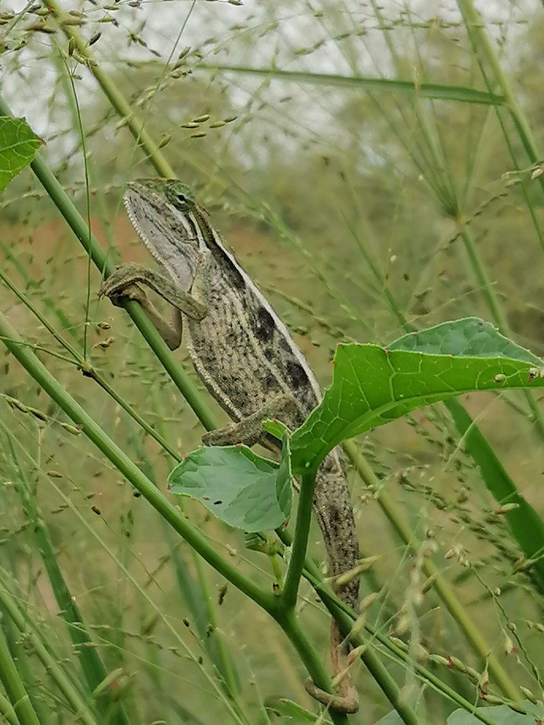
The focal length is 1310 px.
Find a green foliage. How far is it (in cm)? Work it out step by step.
Position in the image: (238, 485)
Opposite edges: (174, 469), (290, 500)
Apparent span = sqrt((290 - 174)^2 + (500 - 469)^2) = 120 px
True span: about 3.3 cm
Distance from the camera = focal length * true span / apparent span = 1310 * 3.3 / 120 = 36.0 cm
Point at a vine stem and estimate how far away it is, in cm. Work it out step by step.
Position in the image: (299, 541)
Opposite edges: (285, 610), (314, 467)
Apparent span = sqrt((314 - 285)^2 + (610 - 467)^2) = 146 px
True span: about 3.9 cm
Distance from the camera = focal length * true span / apparent span = 1310 * 3.9 / 146 = 35.0 cm
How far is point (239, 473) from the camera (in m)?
0.365
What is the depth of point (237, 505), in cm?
35.9
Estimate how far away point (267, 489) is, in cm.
35.8
